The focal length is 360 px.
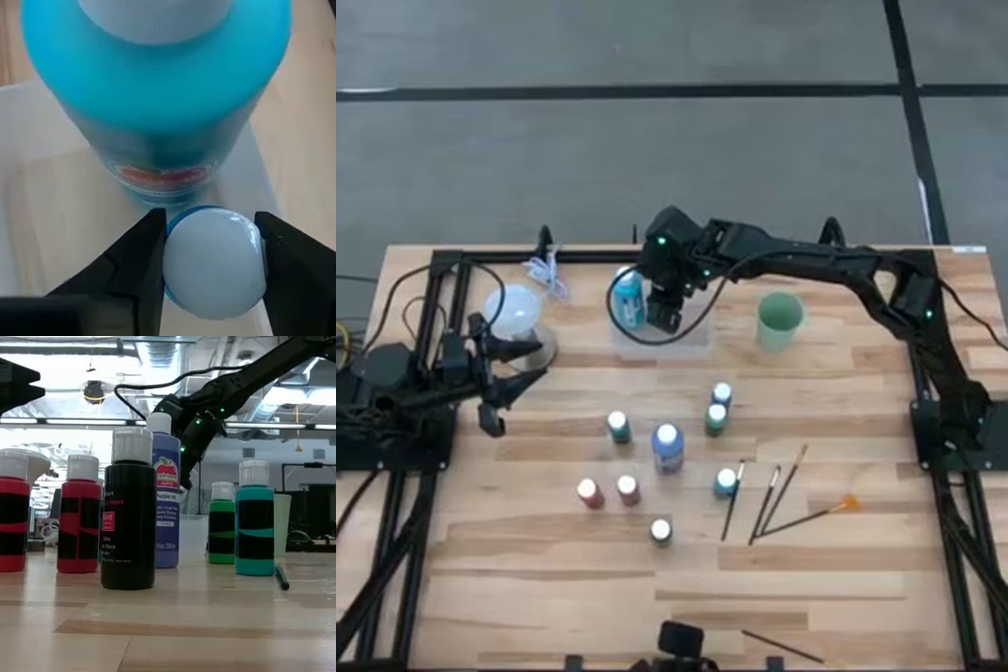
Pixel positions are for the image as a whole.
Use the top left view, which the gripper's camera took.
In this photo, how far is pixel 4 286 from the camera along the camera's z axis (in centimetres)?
18.5

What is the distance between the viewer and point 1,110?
0.683 ft

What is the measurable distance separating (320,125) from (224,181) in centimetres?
6.5

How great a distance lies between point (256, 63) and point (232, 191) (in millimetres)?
139

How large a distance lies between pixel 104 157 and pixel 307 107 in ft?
0.504

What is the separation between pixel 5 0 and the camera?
0.226 metres

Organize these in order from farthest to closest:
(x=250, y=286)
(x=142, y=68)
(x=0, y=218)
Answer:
(x=0, y=218) > (x=250, y=286) > (x=142, y=68)

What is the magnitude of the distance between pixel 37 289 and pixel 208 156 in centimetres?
14.0

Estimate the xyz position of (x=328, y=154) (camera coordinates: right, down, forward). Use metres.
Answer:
(0.089, -0.007, 0.199)

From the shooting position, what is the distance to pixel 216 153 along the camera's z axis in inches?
3.43

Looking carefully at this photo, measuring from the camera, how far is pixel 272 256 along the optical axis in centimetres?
8.7

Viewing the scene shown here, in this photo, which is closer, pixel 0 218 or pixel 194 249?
pixel 194 249

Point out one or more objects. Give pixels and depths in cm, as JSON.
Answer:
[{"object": "light-blue bottle", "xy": [156, 85], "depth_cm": 5.8}]

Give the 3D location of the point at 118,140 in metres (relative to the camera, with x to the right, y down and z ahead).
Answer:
(-0.009, -0.005, 0.067)

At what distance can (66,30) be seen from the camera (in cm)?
6.1

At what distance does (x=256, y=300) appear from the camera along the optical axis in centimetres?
8.6

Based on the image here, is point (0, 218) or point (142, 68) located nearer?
point (142, 68)

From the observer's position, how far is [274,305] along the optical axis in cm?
8.6
